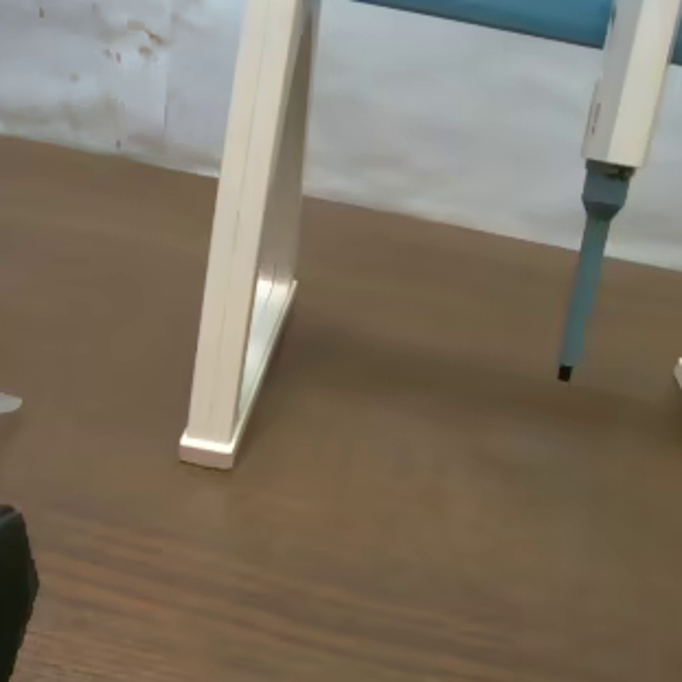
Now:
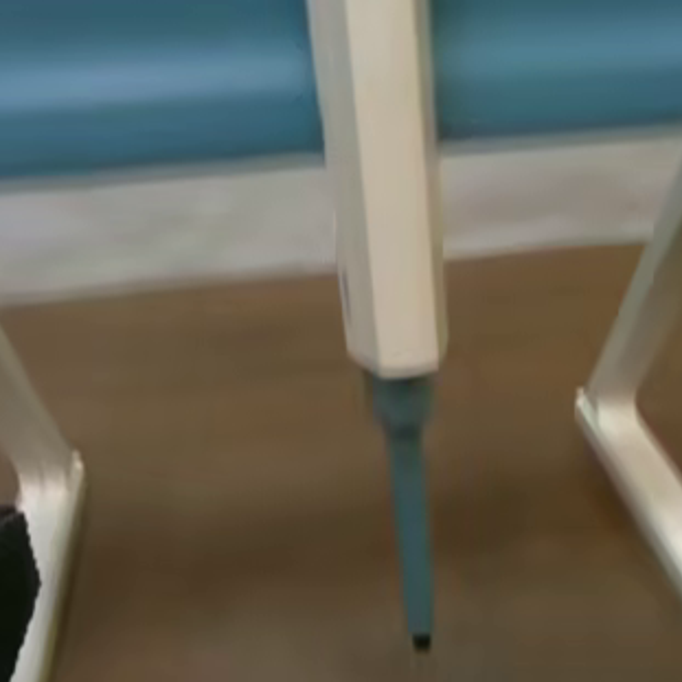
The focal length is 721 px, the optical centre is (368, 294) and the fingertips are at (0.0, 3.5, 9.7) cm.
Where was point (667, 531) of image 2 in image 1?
out of view
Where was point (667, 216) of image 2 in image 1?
out of view
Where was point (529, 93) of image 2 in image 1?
out of view
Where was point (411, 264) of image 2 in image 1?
[647, 106]
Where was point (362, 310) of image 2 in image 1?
[607, 122]
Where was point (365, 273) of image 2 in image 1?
[617, 96]
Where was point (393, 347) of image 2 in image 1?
[618, 147]
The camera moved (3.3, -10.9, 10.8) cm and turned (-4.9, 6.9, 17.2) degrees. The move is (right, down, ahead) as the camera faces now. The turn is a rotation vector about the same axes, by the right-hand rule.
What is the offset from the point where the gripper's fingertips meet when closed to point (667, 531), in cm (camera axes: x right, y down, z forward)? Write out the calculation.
In image 1: out of view, so can't triangulate
Depth ≈ 31.1 cm
Right of the camera = (x − centre x) × depth ÷ focal length = (667 − 368) × 31.1 ÷ 721 = 12.9 cm
Down from the camera = (y − centre y) × depth ÷ focal length = (531 − 294) × 31.1 ÷ 721 = 10.2 cm
From the fingertips = (right, down, depth) − fingertips = (12.9, 10.2, 31.1) − (0.0, 3.5, 9.7) = (12.9, 6.7, 21.4) cm
Is that point where the fingertips would close? no
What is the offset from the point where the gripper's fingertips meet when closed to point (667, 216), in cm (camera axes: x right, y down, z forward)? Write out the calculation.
In image 1: out of view, so can't triangulate
Depth ≈ 26.5 cm
Right of the camera = (x − centre x) × depth ÷ focal length = (667 − 368) × 26.5 ÷ 721 = 11.0 cm
Down from the camera = (y − centre y) × depth ÷ focal length = (216 − 294) × 26.5 ÷ 721 = -2.9 cm
From the fingertips = (right, down, depth) − fingertips = (11.0, -2.9, 26.5) − (0.0, 3.5, 9.7) = (11.0, -6.4, 16.8) cm
Is that point where the fingertips would close? no
